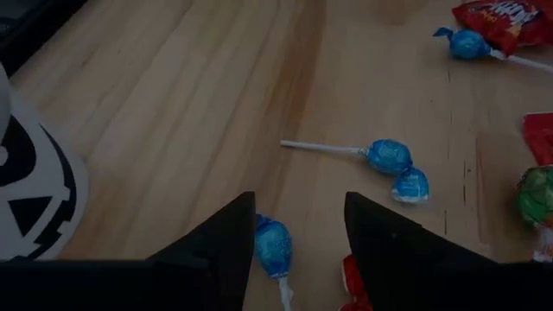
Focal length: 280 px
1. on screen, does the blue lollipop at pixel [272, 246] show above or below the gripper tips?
below
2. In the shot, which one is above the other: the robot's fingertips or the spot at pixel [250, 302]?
the robot's fingertips
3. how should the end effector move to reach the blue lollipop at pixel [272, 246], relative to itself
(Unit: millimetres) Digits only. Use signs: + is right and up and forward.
-13, -33, 18
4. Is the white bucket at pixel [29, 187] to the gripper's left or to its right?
left
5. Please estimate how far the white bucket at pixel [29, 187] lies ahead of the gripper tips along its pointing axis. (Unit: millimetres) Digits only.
26
